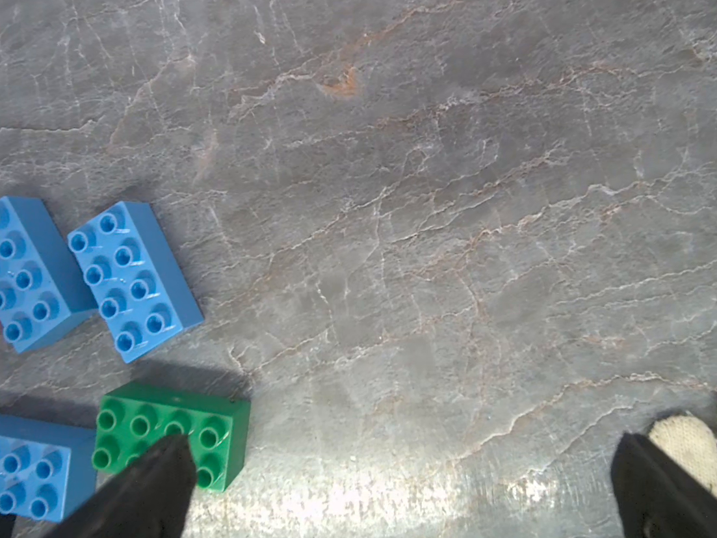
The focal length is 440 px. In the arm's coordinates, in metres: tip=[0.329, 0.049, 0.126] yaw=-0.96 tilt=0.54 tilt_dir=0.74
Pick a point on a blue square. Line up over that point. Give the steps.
Blue square: at (132, 276)
Where the gripper would land: (419, 348)
Gap right in the image ≈ -0.132 m
Gap up in the image ≈ 0.031 m
Image right, in the arm's axes = (cos(yaw), sin(yaw)) = (cos(-0.96), sin(-0.96)) = (0.574, -0.819)
Image up, in the arm's axes = (-sin(yaw), cos(yaw)) = (0.819, 0.574)
Move = gap right * image right + gap up * image up = -0.132 * (0.574, -0.819) + 0.031 * (0.819, 0.574) = (-0.050, 0.126) m
Goal = tip + move = (0.329, 0.049) + (-0.050, 0.126) = (0.279, 0.175) m
Length of the move = sqrt((-0.050)^2 + 0.126^2) = 0.136 m
Lined up before moving (within 0.02 m)? 0.136 >= 0.02, so no
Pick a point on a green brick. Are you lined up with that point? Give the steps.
Green brick: at (142, 414)
Where the gripper would land: (419, 348)
Gap right in the image ≈ -0.123 m
Gap up in the image ≈ -0.026 m
Image right, in the arm's axes = (cos(yaw), sin(yaw)) = (cos(-0.96), sin(-0.96)) = (0.574, -0.819)
Image up, in the arm's axes = (-sin(yaw), cos(yaw)) = (0.819, 0.574)
Move = gap right * image right + gap up * image up = -0.123 * (0.574, -0.819) + (-0.026) * (0.819, 0.574) = (-0.092, 0.086) m
Goal = tip + move = (0.329, 0.049) + (-0.092, 0.086) = (0.237, 0.135) m
Length of the move = sqrt((-0.092)^2 + 0.086^2) = 0.126 m
Lined up (within 0.02 m)? 0.126 >= 0.02, so no
